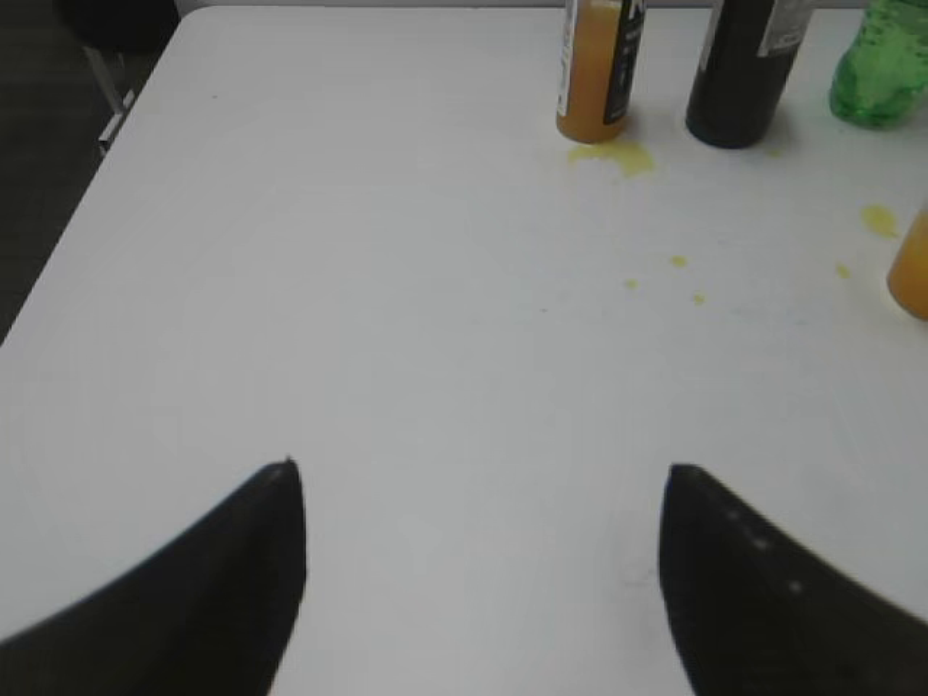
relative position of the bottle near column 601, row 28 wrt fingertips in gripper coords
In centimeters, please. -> Right by 7.2 cm; up by 9.0 cm; forward by 34.7 cm
